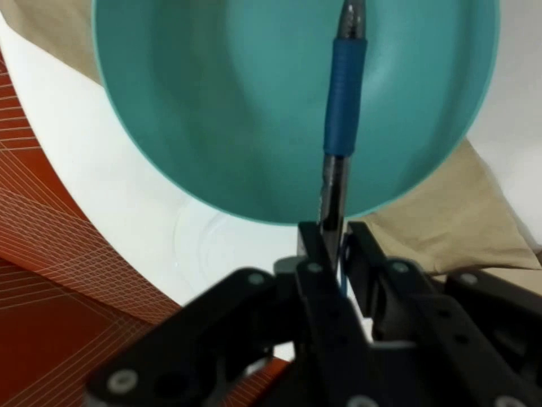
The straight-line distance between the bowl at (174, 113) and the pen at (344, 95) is 0.12 m.
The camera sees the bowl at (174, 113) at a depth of 0.23 m.
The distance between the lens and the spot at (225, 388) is 0.11 m.
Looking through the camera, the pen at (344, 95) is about 0.14 m away.
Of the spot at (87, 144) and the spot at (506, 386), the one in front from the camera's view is the spot at (506, 386).
